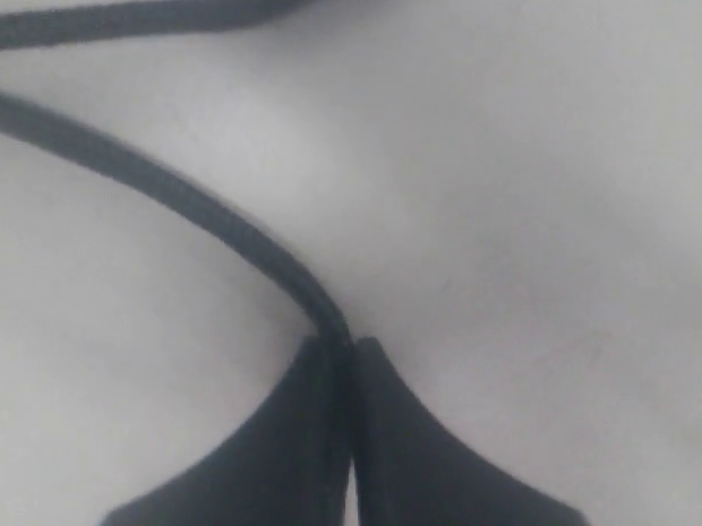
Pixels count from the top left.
Who's farther from the camera here, the spot at pixel (165, 173) or the spot at pixel (214, 412)?
It would be the spot at pixel (214, 412).
how much deeper in the frame is the spot at pixel (58, 124) than the spot at pixel (438, 486)
Use cm.
Depth difference is 4.9 cm.
Between the spot at pixel (562, 249) and the spot at pixel (58, 124), what's the distance? Use cm.
Somewhere around 10.8 cm.
I need to know which is nearer the camera, the spot at pixel (562, 249) or the spot at pixel (202, 484).
I'd say the spot at pixel (202, 484).
Estimate depth: the spot at pixel (298, 156). Use cm.
11.4 cm.
